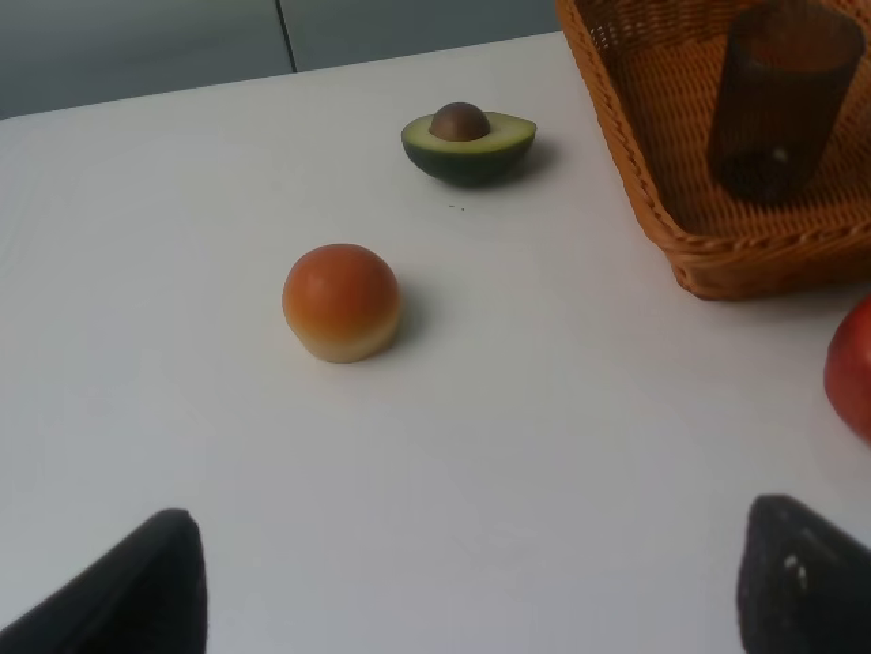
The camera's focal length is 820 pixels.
[INFO] the apple at (848, 364) depth value (centimetres): 39.5
[INFO] required lateral move for the apple at (848, 364): right
